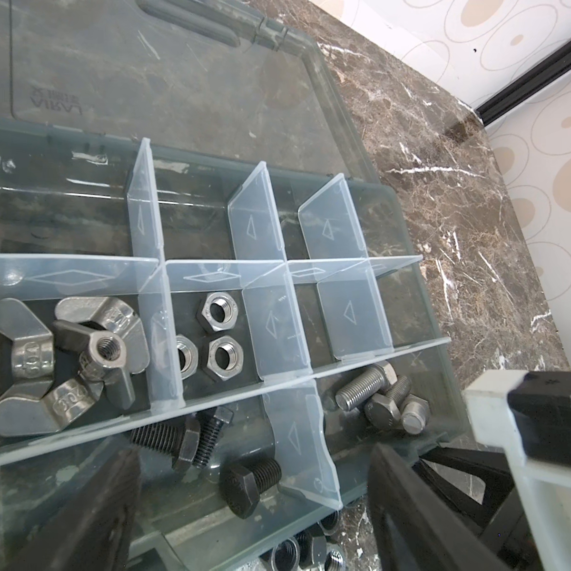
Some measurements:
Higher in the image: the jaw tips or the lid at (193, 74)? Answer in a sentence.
The lid at (193, 74) is higher in the image.

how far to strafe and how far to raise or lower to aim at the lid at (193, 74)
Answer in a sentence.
To aim the arm at the lid, jog it 4.6 cm left and 11.5 cm up.

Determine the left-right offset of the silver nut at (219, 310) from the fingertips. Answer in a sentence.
Compared with the fingertips, the silver nut at (219, 310) sits off to the side by 2.0 cm left.

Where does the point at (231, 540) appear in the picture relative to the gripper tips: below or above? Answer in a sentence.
In the picture, the point at (231, 540) is below the gripper tips.

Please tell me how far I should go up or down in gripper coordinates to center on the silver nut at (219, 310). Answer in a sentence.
The up/down move of the end effector in its own frame that lines it up with the silver nut at (219, 310) is 2.3 cm down.

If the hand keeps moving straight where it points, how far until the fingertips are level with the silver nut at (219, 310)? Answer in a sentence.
Ignoring sideways offset, the silver nut at (219, 310) is ahead of the fingertips along the gripper's axis by 12.5 cm.

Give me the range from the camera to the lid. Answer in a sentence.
Seen from the camera, the lid lies at a depth of 27.4 cm.

